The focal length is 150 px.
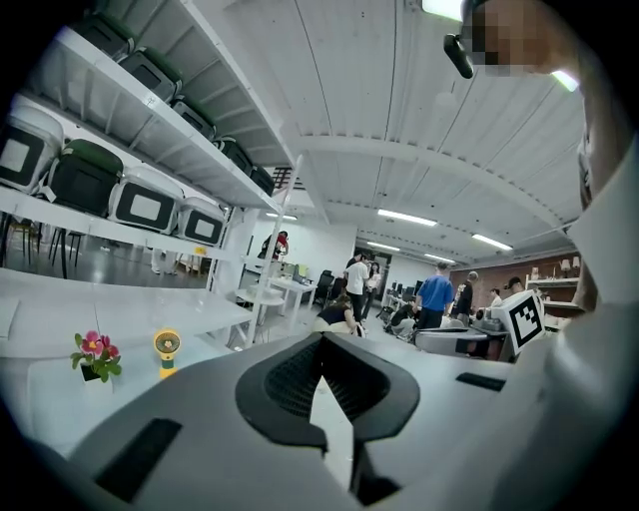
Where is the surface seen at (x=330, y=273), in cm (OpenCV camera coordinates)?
(33.0, 54.7, 457.6)

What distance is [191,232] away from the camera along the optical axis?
646 millimetres

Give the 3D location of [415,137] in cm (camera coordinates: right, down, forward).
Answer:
(122.4, -152.9, 143.1)

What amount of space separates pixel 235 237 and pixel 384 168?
244.4 cm

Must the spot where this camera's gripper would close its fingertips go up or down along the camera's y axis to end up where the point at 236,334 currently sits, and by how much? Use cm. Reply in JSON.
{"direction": "down", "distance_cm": 87.5}

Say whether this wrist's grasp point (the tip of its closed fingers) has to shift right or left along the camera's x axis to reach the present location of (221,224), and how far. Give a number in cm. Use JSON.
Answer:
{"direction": "left", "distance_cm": 63.0}

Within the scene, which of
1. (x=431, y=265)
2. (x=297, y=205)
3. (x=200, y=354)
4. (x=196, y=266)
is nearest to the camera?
(x=200, y=354)

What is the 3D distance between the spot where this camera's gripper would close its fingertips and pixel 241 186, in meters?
0.949

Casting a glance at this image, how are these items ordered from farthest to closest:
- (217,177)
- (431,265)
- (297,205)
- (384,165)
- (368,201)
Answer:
(431,265) → (297,205) → (368,201) → (384,165) → (217,177)

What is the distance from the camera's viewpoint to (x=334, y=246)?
476.5cm

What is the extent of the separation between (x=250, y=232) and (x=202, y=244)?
750 millimetres

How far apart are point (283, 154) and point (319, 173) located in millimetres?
1983

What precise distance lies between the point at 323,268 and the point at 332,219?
1.673 metres

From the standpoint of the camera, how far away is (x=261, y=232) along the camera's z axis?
4.873 m

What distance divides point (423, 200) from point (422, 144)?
1475 mm

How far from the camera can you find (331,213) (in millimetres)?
4456

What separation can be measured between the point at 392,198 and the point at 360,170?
1.031 m

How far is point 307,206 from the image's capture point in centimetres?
407.8

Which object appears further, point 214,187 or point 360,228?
point 360,228

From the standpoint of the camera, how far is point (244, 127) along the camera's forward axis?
79.6 centimetres

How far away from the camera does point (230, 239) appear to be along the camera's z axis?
51.98 inches

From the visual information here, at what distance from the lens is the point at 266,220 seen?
4886mm

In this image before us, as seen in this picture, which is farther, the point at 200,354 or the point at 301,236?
the point at 301,236

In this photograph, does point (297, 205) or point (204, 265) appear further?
point (297, 205)

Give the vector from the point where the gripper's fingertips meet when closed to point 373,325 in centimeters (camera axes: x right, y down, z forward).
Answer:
(142.5, 181.2, 357.3)

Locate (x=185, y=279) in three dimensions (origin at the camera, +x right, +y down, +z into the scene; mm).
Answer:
(-2486, 438, 2206)

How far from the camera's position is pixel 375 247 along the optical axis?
526.9cm
